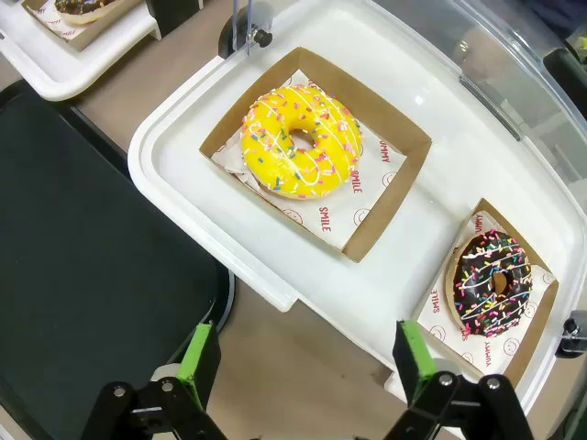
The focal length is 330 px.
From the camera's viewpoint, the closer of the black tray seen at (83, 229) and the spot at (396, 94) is the black tray seen at (83, 229).
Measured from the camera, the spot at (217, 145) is 245 millimetres away.
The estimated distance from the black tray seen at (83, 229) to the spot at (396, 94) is 313 millimetres.
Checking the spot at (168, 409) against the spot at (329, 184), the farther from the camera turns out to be the spot at (329, 184).
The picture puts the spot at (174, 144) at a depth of 251 millimetres.
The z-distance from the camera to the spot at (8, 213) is 228 millimetres.
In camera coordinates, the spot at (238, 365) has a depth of 239 millimetres.
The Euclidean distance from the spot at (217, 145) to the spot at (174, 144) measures 39 millimetres.
